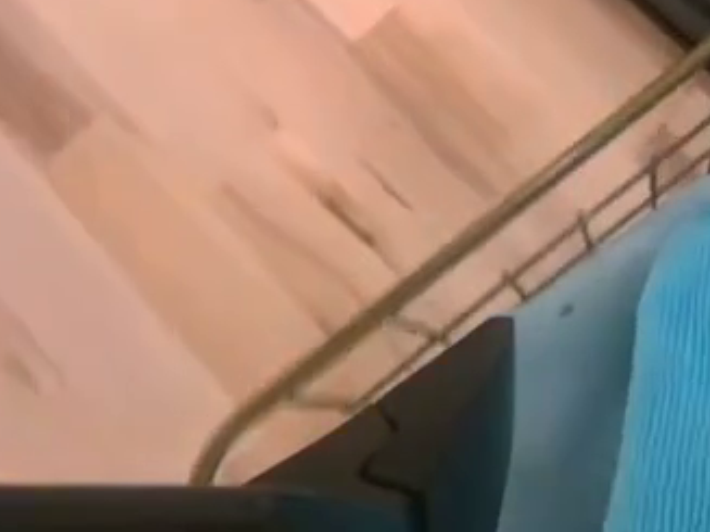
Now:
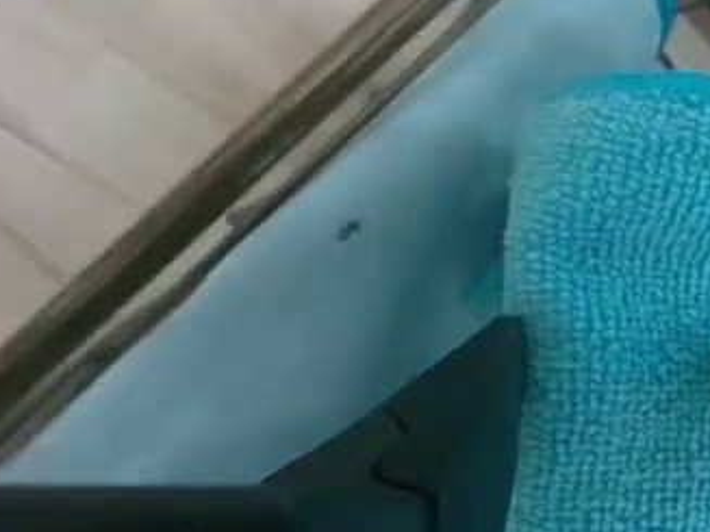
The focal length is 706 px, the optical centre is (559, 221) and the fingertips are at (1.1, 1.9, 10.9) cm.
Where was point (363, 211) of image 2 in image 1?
[573, 299]
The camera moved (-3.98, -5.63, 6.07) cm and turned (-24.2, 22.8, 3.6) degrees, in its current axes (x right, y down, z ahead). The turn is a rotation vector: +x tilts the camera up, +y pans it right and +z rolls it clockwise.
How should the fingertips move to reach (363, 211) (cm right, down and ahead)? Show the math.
In image 1: (573, 299)
Lens distortion: small
Corrected for the turn = (573, 299) rotated by (24.2, -22.8, -3.6) degrees = (263, -8)
Parallax in y = -8 − 211 = -219 px
Pixels from centre = -8 − 221 = -229 px
Depth = (focal length × move down − pixels from centre × move ahead) / parallax = (706 × (-5.63) − (-229) × 6.07) / (-219) = (-3974.78 − (-1390.03)) / (-219) = -2584.75 / (-219) = 11.8 cm
Right of the camera = (x − centre x) × depth / focal length = (363 − 559) × 11.8 / 706 = -3.3 cm
Down from the camera = (y − centre y) × depth / focal length = (211 − 221) × 11.8 / 706 = -0.2 cm
Offset = (right, down, depth) − fingertips = (-3.3, -0.2, 11.8) − (1.1, 1.9, 10.9) = (-4.4, -2.1, 0.9) cm
Between the fingers? no
